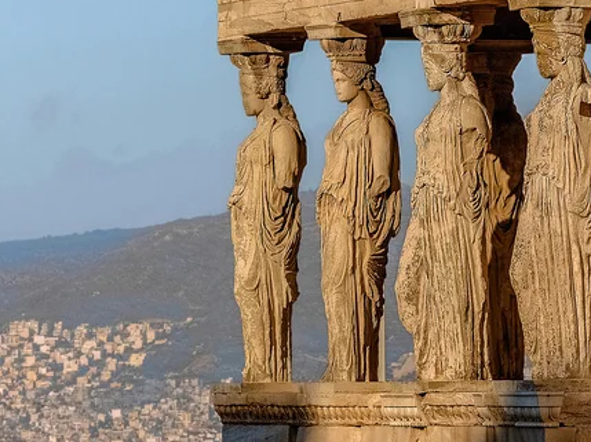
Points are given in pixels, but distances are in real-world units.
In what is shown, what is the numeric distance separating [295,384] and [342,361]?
1.78 feet

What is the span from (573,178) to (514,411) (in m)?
1.84

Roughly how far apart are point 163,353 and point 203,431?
966 mm

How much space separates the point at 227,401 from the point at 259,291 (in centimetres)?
99

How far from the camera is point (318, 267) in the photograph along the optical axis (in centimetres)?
5060

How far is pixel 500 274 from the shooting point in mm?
39161

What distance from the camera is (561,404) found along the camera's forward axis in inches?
1387

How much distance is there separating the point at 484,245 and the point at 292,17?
334cm

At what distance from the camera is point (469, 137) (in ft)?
120

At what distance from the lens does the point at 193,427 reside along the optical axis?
50.4m

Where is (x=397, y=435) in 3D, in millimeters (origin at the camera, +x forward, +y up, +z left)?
(37544, -1743, -827)

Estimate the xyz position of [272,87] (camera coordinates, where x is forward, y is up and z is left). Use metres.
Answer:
(39.62, 1.14, 0.20)

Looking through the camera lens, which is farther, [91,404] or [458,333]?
[91,404]

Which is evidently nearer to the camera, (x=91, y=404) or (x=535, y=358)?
(x=535, y=358)

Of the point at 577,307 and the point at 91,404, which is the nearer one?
the point at 577,307

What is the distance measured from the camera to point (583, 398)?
35.3 metres

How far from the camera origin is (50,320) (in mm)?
52819

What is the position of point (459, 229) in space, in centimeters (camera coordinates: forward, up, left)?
(3660, -7, -130)

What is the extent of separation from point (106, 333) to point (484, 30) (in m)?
12.9

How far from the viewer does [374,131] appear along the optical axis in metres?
38.5

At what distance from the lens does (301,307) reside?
49.1m
